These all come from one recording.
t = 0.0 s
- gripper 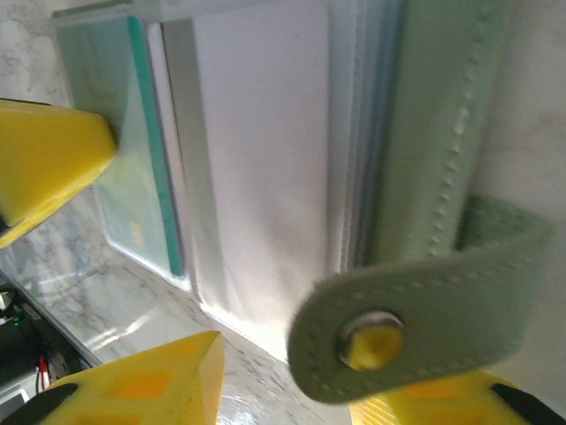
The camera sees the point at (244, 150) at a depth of 3.2 in.
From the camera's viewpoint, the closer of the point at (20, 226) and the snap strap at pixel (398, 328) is the snap strap at pixel (398, 328).
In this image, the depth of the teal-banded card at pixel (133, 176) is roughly 4.8 in.
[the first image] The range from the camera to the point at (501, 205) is 2.5 in.
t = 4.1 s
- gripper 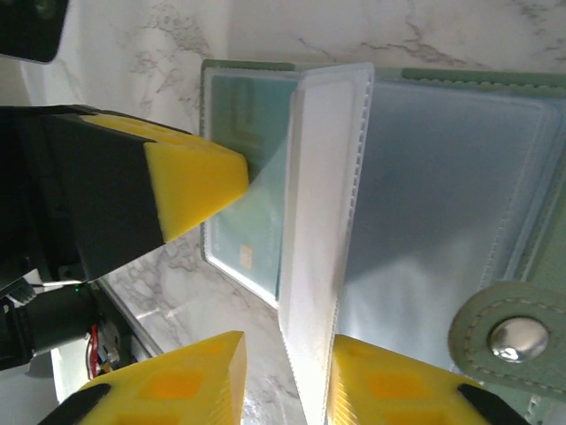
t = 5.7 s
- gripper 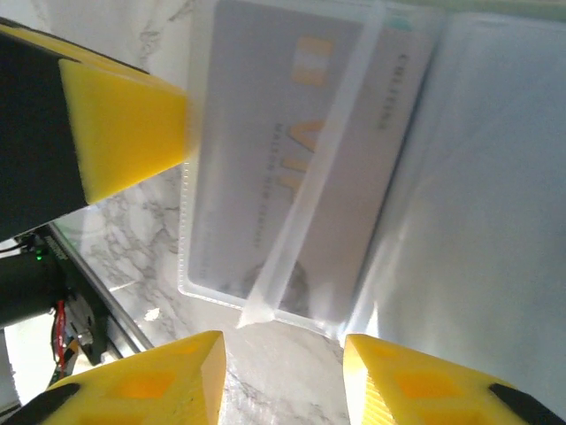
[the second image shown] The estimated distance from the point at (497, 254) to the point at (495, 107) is 1.5 in.
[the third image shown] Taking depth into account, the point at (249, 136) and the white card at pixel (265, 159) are 0.3 in apart.
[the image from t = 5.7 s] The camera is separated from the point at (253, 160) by 4.0 in.
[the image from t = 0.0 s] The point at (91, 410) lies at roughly 2.3 in from the camera.
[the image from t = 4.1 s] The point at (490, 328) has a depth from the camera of 3.3 in.
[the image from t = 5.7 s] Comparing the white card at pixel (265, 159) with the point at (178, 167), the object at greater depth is the point at (178, 167).
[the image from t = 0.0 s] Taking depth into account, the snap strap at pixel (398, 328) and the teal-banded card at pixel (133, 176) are 4.1 in apart.
